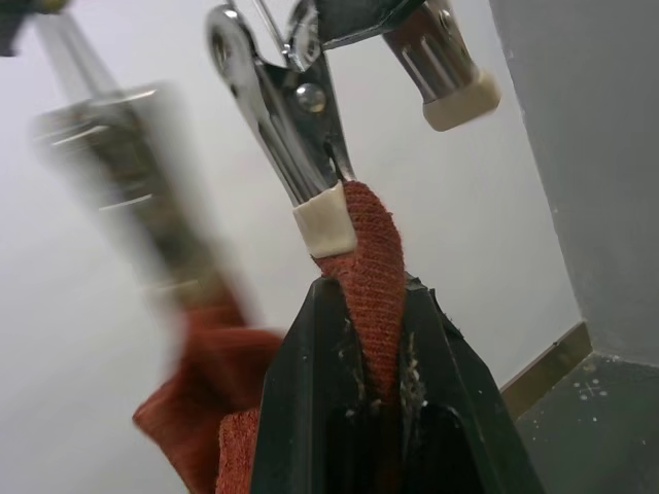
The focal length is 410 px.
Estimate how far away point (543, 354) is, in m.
1.002
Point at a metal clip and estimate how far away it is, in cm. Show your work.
Location: (286, 105)
Endpoints: (240, 108), (331, 87)
Size in the image = √((331 − 240)² + (108 − 87)²) = 93 px
Real size ≈ 2.1 cm
Depth = focal length × real size ÷ size in the image = 410 × 2.1 ÷ 93 = 9.3 cm
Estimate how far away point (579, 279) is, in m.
0.975
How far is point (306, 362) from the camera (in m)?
0.064
